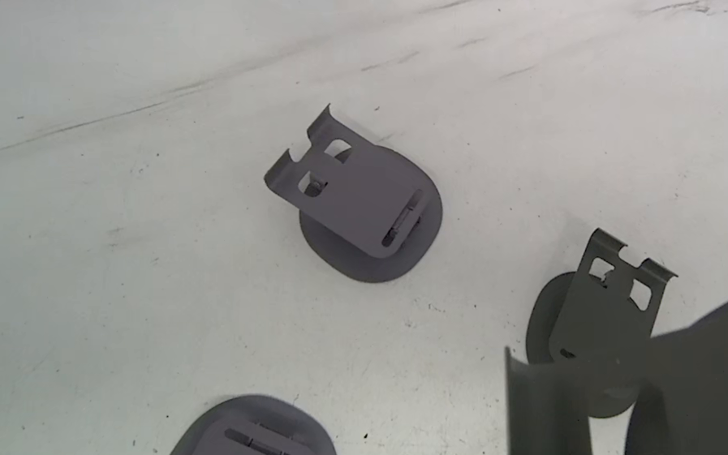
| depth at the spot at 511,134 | 37.1cm. |
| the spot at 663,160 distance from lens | 37.3cm. |
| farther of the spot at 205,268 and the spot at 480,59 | The spot at 480,59. |
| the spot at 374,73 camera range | 38.0cm. |
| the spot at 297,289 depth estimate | 33.1cm. |
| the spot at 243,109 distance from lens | 36.5cm. |
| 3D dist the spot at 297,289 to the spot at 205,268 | 5.0cm. |
